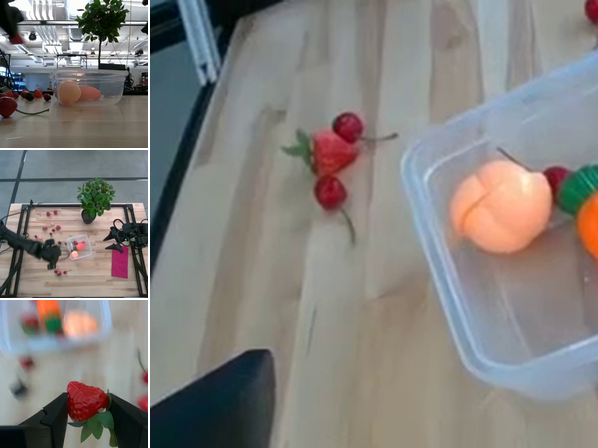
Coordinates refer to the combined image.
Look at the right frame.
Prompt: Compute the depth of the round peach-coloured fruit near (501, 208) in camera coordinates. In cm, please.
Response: 33.6cm

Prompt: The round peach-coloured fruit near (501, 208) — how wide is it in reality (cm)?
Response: 5.3cm

